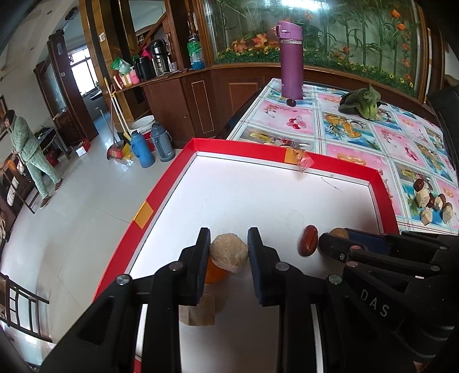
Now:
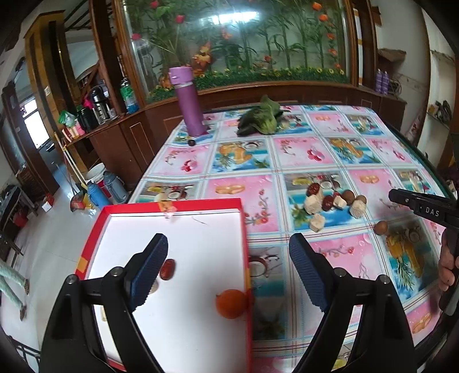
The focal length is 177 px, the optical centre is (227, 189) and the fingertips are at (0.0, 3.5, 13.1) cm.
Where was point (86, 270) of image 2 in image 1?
[147, 226]
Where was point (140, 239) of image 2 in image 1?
[249, 189]
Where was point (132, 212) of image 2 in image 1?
[236, 154]
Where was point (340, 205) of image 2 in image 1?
[438, 206]
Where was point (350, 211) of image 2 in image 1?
[442, 215]
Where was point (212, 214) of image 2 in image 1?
[343, 181]
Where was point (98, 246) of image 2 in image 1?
[173, 189]
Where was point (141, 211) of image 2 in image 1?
[251, 155]
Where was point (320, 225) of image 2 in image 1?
[430, 219]
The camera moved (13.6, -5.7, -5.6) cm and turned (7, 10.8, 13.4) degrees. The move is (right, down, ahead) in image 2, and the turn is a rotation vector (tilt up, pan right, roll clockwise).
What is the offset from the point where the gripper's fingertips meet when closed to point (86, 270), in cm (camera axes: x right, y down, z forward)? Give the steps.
In image 1: (147, 226)
Lens distortion: too large to triangulate
Depth ≈ 20.0 cm
Right of the camera ≈ -23.6 cm
Down from the camera ≈ 13.7 cm
From the fingertips = (right, down, depth) − fingertips = (-23.6, 13.7, 20.0) − (0.0, 3.5, 13.1) = (-23.6, 10.2, 6.9) cm
Between the fingers? no
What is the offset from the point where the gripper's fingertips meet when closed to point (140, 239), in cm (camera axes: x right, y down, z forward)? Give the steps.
In image 1: (249, 189)
Lens distortion: too large to triangulate
Depth ≈ 25.6 cm
Right of the camera ≈ -14.3 cm
Down from the camera ≈ 8.2 cm
From the fingertips = (right, down, depth) − fingertips = (-14.3, 8.2, 25.6) − (0.0, 3.5, 13.1) = (-14.3, 4.7, 12.5) cm
Between the fingers? no
